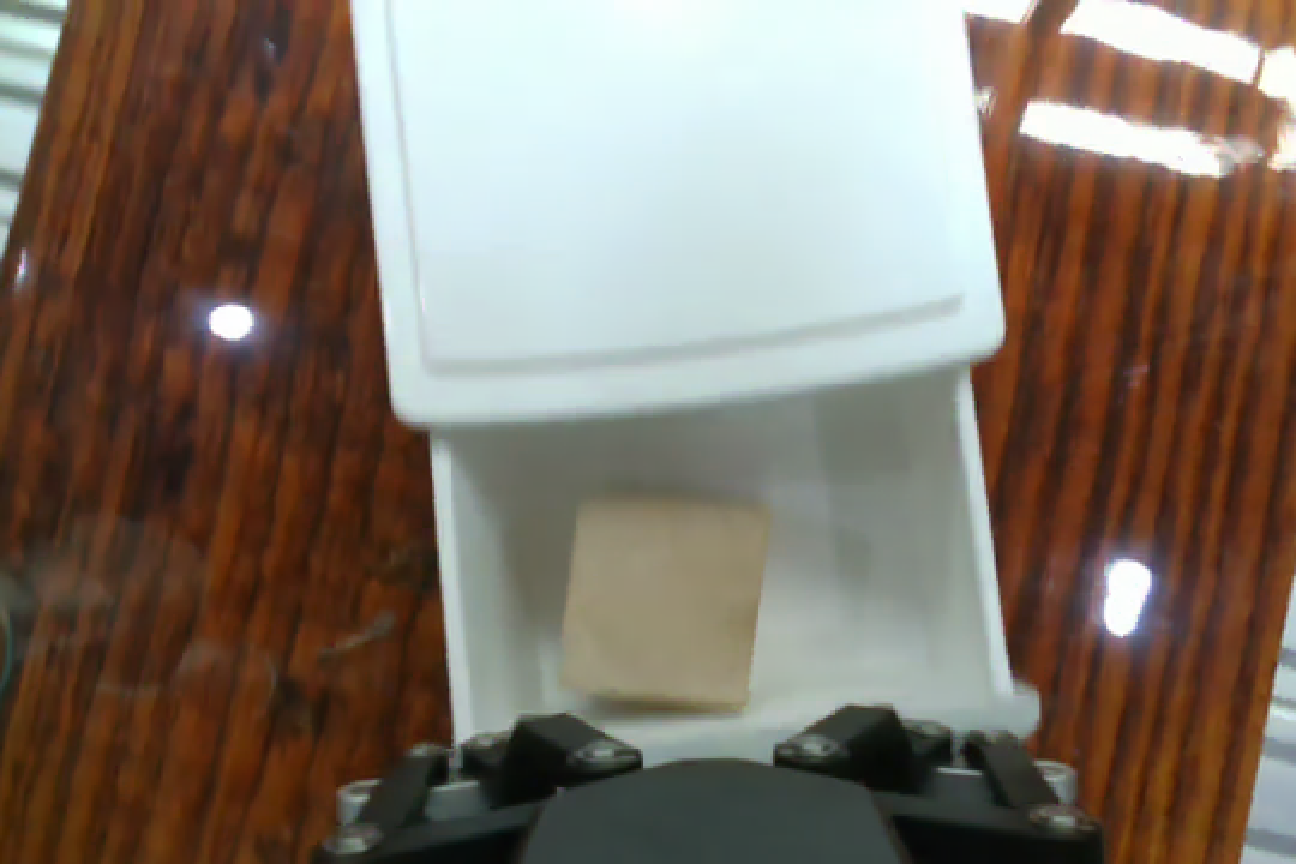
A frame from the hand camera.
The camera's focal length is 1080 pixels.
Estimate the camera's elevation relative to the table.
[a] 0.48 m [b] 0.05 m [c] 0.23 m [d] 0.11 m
a
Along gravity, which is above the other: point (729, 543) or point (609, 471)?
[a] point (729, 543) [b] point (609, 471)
a
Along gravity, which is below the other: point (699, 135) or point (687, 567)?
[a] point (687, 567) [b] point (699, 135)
a
